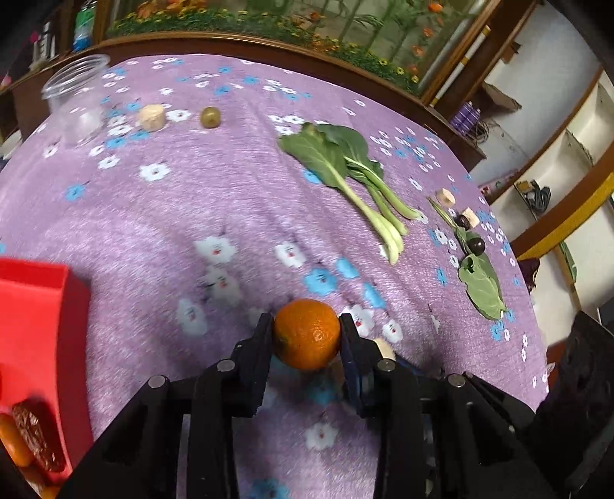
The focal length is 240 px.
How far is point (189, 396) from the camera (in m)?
0.063
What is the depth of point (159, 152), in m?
0.167
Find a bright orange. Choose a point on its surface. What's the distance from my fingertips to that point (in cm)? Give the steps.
Where the fingertips would meet: pixel (305, 320), depth ~ 13.1 cm
Bright orange: pixel (306, 326), depth ~ 10.3 cm
Ahead = object depth - fingertip depth = 10.3 - 13.1 = -2.8 cm
Right of the fingertips ~ 0.0 cm
Down from the fingertips ~ -0.4 cm
Straight-line distance = sqrt(ahead**2 + right**2 + down**2) = sqrt((-2.8)**2 + 0.0**2 + (-0.4)**2) = 2.8 cm
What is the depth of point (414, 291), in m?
0.185
